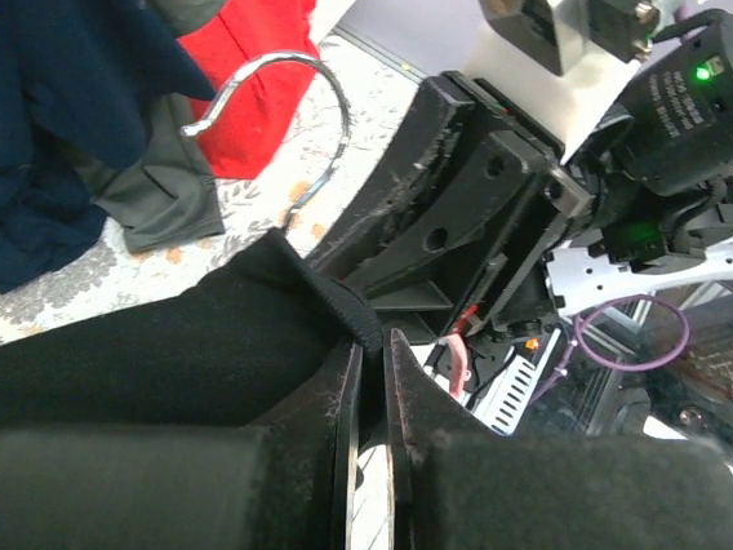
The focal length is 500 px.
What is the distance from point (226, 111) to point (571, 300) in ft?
1.393

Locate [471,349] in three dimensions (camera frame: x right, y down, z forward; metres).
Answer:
(0.127, 0.089, 0.602)

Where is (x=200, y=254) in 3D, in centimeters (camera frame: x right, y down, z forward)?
(-19.8, -2.4, 60.4)

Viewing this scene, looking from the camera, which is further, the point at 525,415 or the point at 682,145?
the point at 525,415

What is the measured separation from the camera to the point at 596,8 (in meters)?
0.140

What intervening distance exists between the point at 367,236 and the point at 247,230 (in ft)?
1.464

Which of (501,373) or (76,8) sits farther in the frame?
(501,373)

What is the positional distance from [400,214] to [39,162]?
46.6 cm

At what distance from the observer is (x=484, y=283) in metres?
0.209

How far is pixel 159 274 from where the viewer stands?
590 millimetres

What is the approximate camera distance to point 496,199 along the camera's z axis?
17.1 cm

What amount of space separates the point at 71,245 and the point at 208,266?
0.146 meters

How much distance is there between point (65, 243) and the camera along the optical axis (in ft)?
1.802

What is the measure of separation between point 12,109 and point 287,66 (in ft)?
0.892

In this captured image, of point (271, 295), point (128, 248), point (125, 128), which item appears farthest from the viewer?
point (128, 248)

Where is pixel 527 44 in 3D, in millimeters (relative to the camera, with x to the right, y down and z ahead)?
(54, -77, 166)

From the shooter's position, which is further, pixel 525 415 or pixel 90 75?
pixel 525 415

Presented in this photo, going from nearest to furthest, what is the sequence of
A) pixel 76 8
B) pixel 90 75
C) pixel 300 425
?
1. pixel 300 425
2. pixel 76 8
3. pixel 90 75

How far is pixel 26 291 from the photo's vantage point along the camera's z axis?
563 millimetres

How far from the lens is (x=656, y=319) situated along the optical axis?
110.3 centimetres

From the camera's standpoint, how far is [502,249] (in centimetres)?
20.1

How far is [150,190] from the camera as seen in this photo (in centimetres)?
59.6

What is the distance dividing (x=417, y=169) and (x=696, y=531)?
171mm
